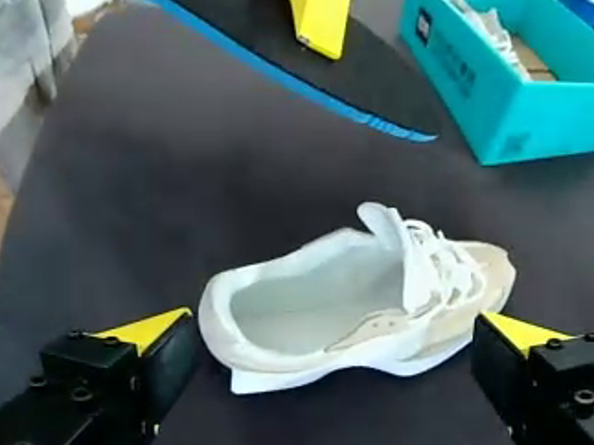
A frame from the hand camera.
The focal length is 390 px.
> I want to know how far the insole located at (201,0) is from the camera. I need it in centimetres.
About 11.8 centimetres.
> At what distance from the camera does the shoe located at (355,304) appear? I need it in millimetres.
About 304 millimetres.
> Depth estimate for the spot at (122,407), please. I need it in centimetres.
About 7.0 centimetres.
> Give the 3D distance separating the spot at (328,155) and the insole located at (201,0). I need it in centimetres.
About 37.1 centimetres.
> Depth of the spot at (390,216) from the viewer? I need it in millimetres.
About 225 millimetres.
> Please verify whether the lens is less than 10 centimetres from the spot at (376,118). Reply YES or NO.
NO.
